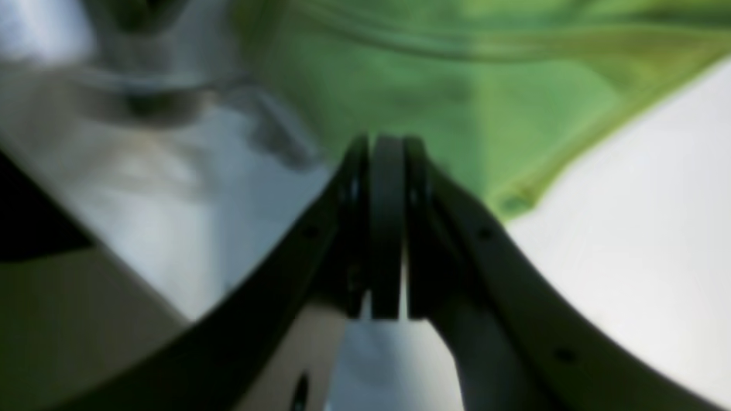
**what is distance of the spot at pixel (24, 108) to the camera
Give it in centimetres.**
27.8

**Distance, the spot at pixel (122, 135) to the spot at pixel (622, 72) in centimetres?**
25.7

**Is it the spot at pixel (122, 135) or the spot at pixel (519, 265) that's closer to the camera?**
spot at pixel (519, 265)

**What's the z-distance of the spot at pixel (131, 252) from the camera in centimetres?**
26.3

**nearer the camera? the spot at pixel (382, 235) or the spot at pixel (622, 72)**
spot at pixel (382, 235)

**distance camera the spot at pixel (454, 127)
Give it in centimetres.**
17.8

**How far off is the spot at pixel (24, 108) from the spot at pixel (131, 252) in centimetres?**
11.6

